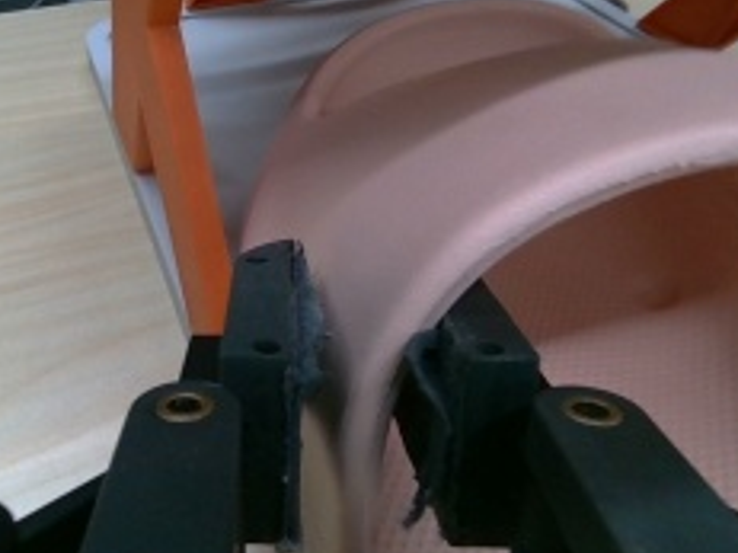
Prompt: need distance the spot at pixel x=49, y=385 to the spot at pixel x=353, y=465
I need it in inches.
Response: 4.6 in.

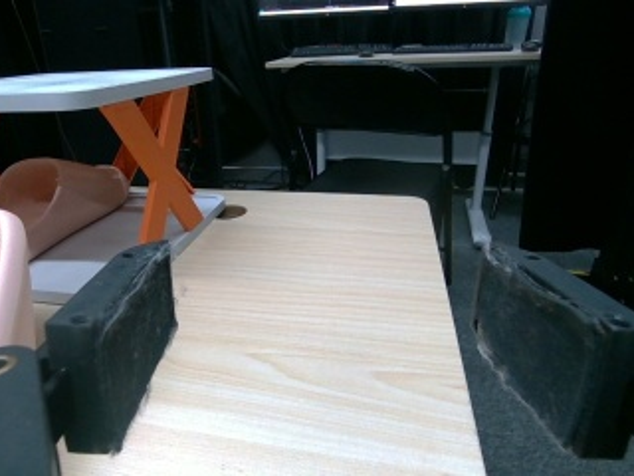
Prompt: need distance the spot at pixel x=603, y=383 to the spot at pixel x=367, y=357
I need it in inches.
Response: 9.4 in.

